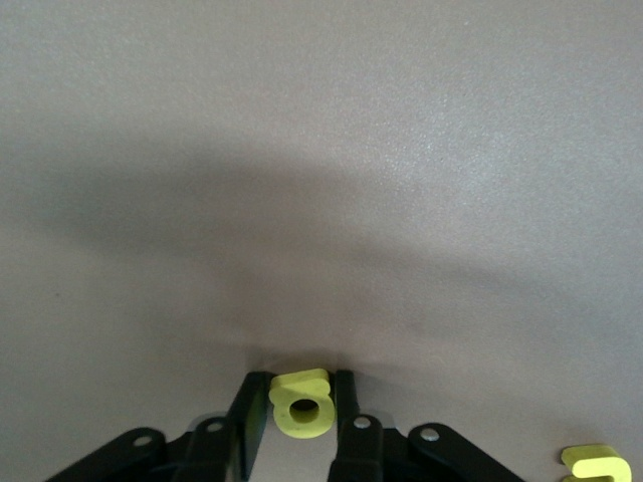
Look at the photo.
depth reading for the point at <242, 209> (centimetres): 14.2
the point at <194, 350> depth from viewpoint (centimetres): 15.3
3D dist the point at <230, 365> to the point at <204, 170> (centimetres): 7.6
